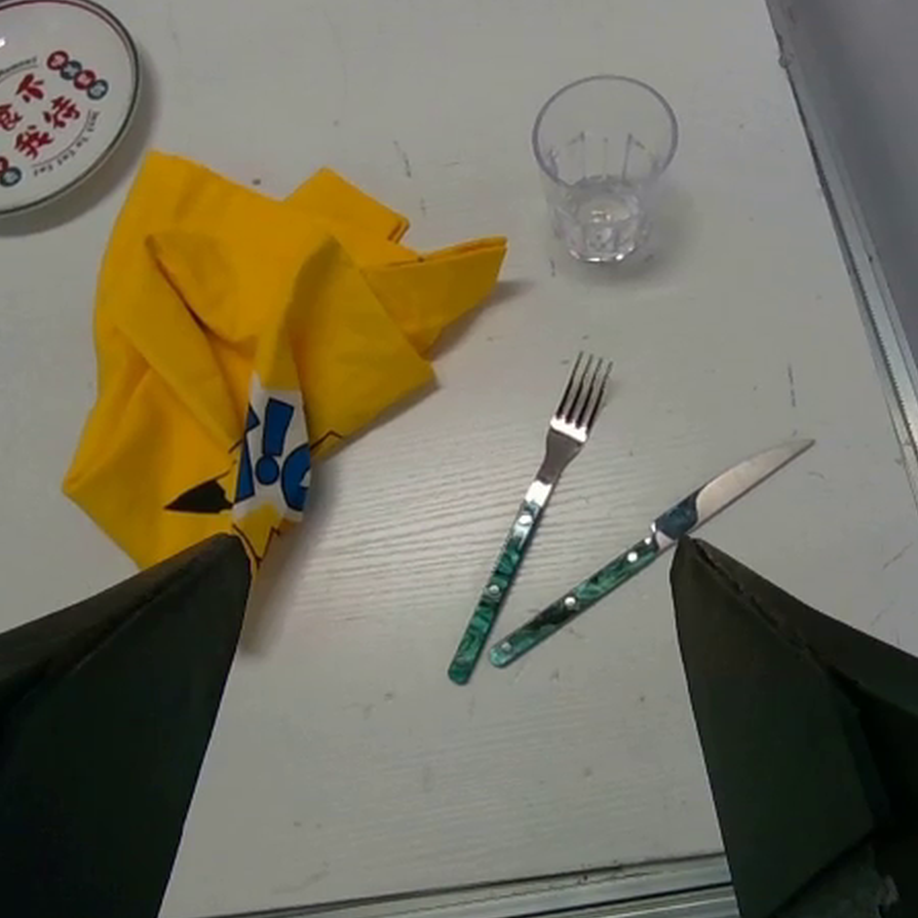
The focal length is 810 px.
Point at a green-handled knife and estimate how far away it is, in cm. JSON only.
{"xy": [752, 471], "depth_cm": 49.1}
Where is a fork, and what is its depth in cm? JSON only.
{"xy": [576, 415], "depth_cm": 51.0}
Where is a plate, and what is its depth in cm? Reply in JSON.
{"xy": [13, 105], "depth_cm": 62.3}
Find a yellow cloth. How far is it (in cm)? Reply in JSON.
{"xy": [206, 405], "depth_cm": 48.9}
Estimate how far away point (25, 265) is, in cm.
58.4
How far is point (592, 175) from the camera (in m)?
0.52
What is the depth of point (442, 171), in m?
0.57
